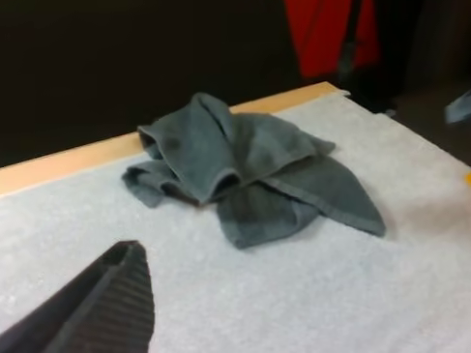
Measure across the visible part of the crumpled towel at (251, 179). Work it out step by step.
Physical size ≈ 32.3 cm
Edges: (138, 127), (368, 233)
Size in the image = √((368 − 138)² + (233 − 127)²) = 253 px
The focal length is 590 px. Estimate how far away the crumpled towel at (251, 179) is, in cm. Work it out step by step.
Depth = focal length × physical size ÷ size in the image = 590 × 32.3 ÷ 253 = 75.3 cm
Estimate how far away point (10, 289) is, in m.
0.550
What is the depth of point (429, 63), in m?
1.554
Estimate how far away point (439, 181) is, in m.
0.786
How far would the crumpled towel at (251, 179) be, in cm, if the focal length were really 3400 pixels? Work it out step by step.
Depth = focal length × physical size ÷ size in the image = 3400 × 32.3 ÷ 253 = 434.1 cm
